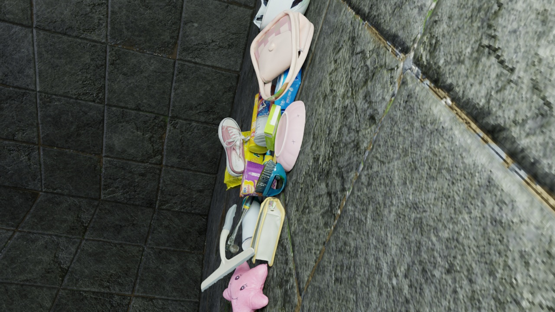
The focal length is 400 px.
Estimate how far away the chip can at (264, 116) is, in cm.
134.4
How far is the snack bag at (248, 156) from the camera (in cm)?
149.5
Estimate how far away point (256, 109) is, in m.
1.389
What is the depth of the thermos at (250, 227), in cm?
126.8
